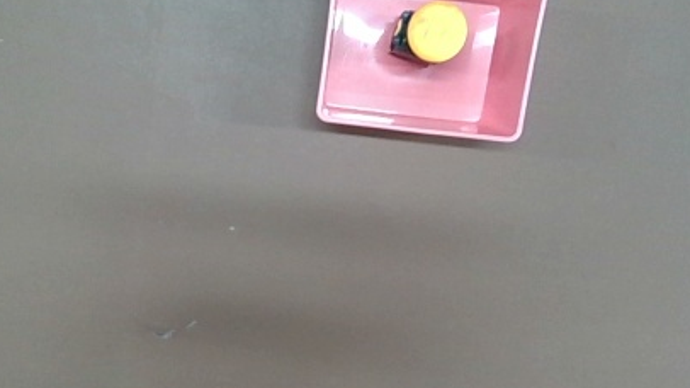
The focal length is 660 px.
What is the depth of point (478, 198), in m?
0.54
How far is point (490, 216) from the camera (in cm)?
54.3
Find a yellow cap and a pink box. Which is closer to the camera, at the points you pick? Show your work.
Yellow cap: pixel (435, 29), depth ≈ 43.0 cm
Pink box: pixel (473, 97), depth ≈ 51.8 cm
Compare the depths: 43.0 < 51.8
Closer: yellow cap
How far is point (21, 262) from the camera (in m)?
0.56
